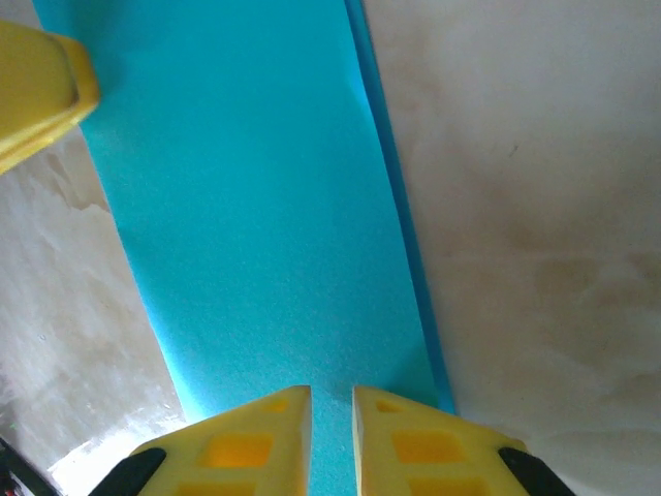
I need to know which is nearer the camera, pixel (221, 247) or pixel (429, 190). pixel (429, 190)
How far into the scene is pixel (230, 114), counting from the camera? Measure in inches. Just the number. 3.8
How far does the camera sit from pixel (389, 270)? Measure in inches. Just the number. 3.5
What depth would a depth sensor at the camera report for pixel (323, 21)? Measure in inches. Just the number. 3.1
